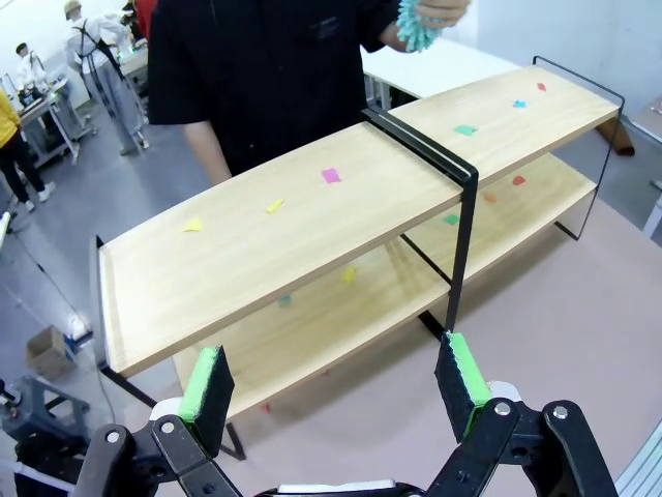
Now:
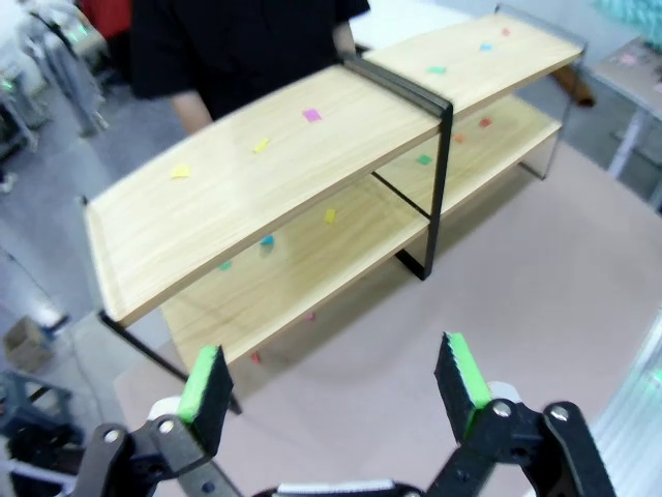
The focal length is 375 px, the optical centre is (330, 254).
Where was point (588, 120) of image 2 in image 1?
[627, 171]
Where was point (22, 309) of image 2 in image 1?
[48, 318]
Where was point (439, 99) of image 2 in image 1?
[464, 165]
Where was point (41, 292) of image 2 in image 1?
[68, 305]
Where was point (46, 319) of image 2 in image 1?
[71, 331]
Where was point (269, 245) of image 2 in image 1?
[285, 301]
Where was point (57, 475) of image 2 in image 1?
[62, 483]
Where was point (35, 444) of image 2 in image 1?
[45, 451]
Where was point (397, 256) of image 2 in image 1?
[420, 317]
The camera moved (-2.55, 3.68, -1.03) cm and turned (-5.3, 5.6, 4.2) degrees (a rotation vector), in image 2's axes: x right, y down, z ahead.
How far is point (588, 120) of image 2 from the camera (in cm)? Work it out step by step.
Match in image 1: (627, 171)
Lens distortion: too large to triangulate
Estimated depth ≈ 210.2 cm
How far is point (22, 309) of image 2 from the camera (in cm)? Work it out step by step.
Match in image 1: (48, 318)
Lens distortion: too large to triangulate
Estimated depth ≈ 191.6 cm
